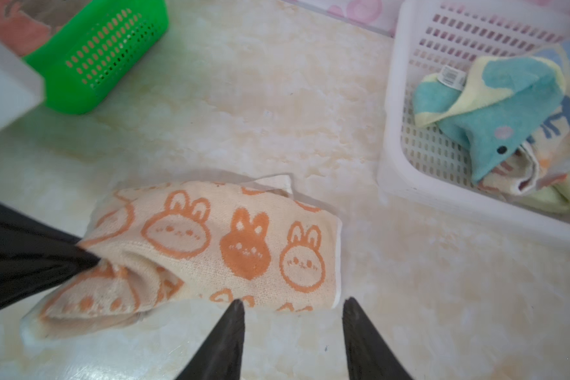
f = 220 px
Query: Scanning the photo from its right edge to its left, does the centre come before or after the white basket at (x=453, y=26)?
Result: after
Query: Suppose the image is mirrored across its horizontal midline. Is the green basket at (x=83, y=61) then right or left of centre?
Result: left
